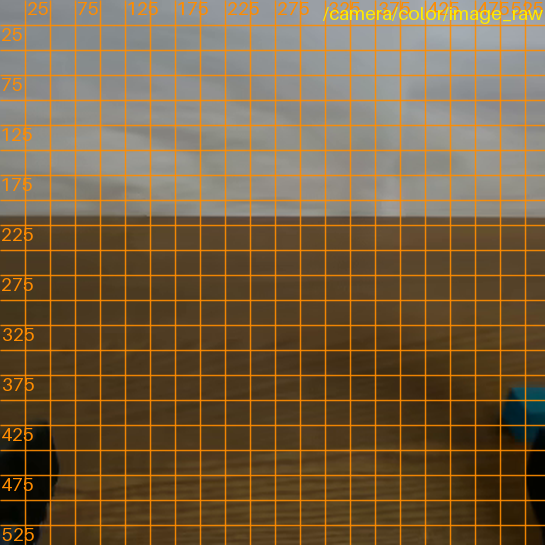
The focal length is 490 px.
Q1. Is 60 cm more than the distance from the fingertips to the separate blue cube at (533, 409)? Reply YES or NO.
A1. YES.

